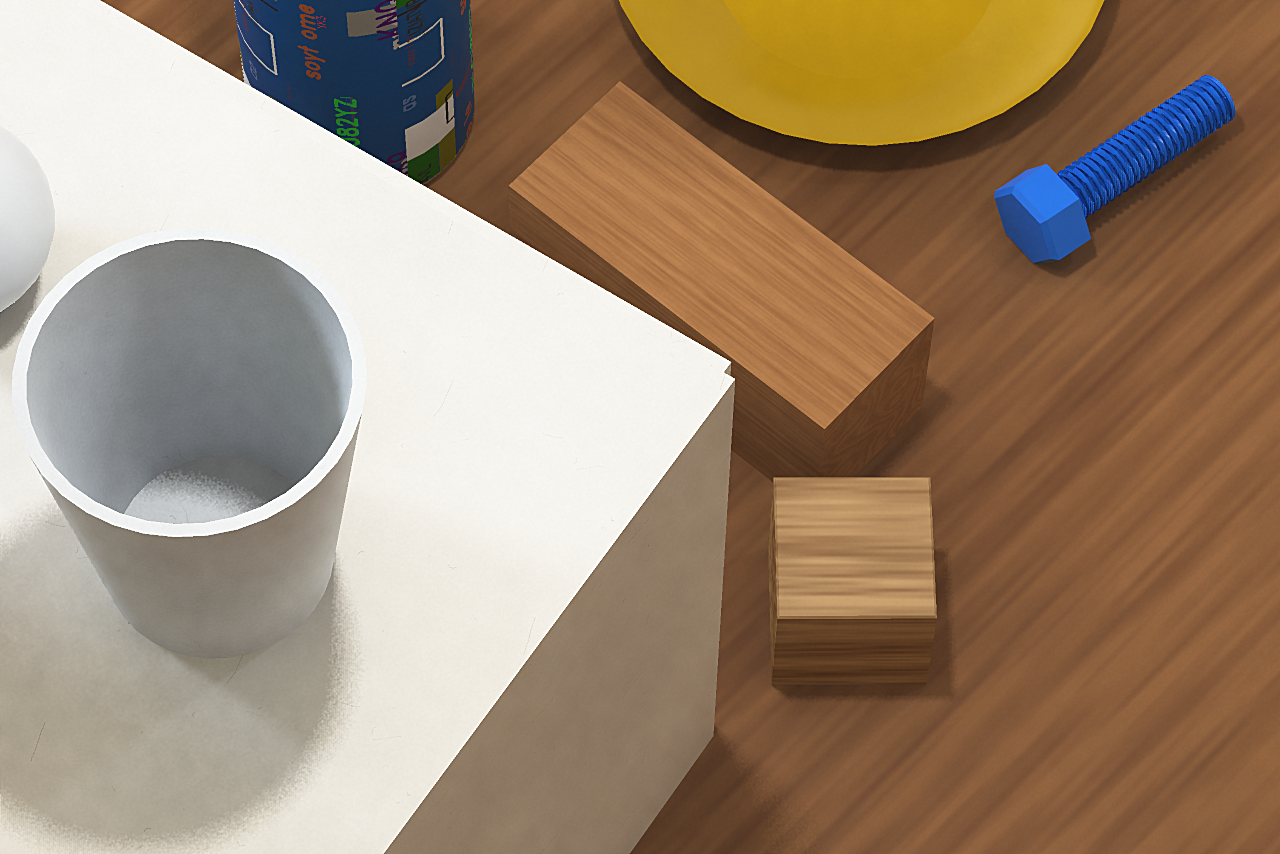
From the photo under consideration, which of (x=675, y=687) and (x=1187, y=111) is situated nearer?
(x=675, y=687)

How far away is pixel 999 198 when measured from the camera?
123.7 cm

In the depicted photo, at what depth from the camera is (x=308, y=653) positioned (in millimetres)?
963

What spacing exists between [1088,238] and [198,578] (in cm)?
40.0

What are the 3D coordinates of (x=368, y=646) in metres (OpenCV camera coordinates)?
(-0.061, 0.049, 0.964)

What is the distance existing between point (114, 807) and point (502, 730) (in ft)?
0.30

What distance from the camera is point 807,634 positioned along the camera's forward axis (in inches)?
45.32

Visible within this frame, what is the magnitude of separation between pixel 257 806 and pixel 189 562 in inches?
2.81

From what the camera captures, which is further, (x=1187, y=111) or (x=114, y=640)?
(x=1187, y=111)

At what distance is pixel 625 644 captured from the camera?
1034mm

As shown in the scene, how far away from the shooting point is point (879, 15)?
4.198ft

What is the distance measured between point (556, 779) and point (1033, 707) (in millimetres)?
186

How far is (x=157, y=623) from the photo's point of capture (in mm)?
945

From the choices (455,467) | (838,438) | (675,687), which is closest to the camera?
(455,467)

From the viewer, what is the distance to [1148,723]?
1.18 meters

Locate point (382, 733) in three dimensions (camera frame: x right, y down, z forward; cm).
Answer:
(-5.7, 6.8, 95.4)

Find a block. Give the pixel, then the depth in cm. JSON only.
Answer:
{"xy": [732, 285], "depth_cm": 118.1}

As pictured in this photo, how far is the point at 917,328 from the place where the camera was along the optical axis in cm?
117.5
